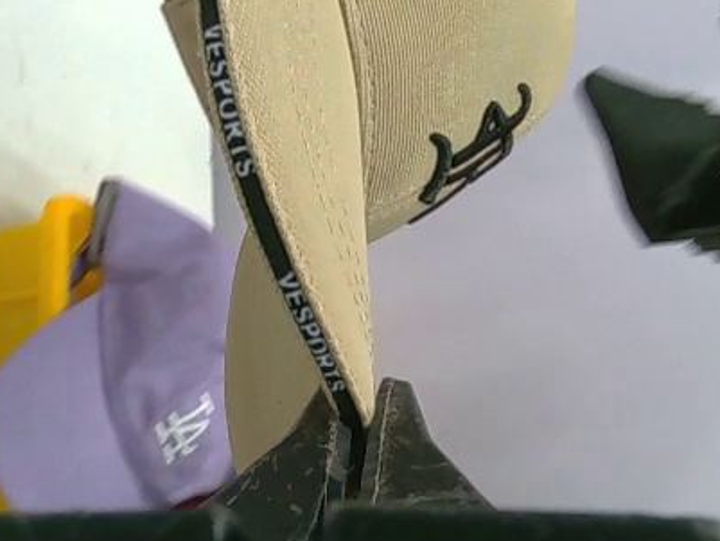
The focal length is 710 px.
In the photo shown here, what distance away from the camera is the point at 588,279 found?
0.70 m

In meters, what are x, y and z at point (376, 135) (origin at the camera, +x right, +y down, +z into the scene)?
(0.004, -0.032, 0.171)

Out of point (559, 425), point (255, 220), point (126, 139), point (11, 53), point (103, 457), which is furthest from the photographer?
point (559, 425)

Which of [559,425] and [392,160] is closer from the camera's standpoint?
[392,160]

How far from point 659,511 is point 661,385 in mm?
118

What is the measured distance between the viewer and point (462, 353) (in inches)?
28.33

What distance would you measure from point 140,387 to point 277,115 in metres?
0.34

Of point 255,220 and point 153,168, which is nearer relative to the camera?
point 255,220

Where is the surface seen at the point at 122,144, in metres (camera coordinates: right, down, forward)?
(-0.201, -0.106, 0.618)

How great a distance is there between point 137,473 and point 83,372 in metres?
0.07

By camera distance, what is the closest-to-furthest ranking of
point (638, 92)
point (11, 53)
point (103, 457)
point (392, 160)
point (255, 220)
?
point (255, 220)
point (392, 160)
point (638, 92)
point (103, 457)
point (11, 53)

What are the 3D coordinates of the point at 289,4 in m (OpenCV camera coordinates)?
(-0.012, -0.046, 0.125)

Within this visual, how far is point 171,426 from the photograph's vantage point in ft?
1.38

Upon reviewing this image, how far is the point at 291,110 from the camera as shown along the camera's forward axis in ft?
0.38

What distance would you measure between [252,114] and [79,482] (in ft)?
1.14

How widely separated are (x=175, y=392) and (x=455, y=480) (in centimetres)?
36.1

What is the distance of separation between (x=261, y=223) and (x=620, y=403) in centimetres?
63.8

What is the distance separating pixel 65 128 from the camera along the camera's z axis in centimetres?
54.5

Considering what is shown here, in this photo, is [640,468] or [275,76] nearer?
[275,76]

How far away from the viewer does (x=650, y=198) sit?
0.31 m

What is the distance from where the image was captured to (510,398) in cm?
69.7

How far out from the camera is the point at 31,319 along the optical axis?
423 millimetres

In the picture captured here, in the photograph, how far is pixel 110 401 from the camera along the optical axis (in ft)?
1.34
